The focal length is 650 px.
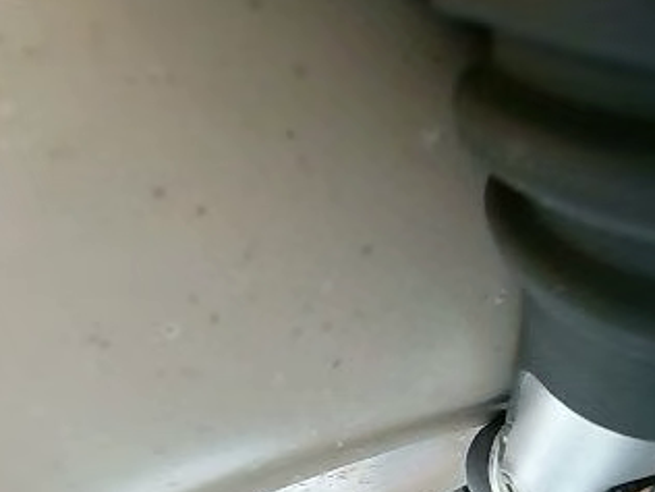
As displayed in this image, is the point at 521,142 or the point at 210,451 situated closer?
the point at 521,142

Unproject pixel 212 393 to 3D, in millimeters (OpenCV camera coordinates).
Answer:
(-19, 24, 103)

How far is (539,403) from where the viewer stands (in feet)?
0.388

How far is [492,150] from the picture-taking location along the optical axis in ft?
0.256

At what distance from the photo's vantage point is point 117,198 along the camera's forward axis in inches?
3.87

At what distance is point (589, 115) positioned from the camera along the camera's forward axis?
0.071 m

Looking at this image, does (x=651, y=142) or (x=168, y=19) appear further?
(x=168, y=19)

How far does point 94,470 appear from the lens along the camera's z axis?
0.112 m

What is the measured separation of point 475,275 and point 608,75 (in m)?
0.040

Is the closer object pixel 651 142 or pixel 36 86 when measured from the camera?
pixel 651 142

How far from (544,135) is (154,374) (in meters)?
0.070

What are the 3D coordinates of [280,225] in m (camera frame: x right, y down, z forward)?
(-0.007, -0.003, 0.102)

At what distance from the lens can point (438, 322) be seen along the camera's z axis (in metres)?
0.106

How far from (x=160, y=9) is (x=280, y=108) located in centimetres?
2.0

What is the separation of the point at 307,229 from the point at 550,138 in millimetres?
40

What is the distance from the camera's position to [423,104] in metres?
0.102

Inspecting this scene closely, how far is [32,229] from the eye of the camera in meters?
0.096
